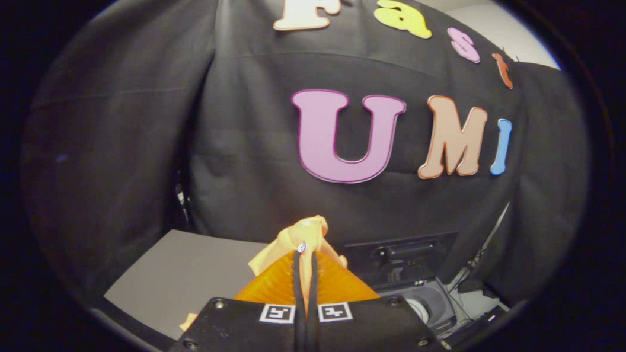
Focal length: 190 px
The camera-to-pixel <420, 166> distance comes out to 55 centimetres.
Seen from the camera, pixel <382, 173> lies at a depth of 57 centimetres.
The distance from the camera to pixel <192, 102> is 44 centimetres.
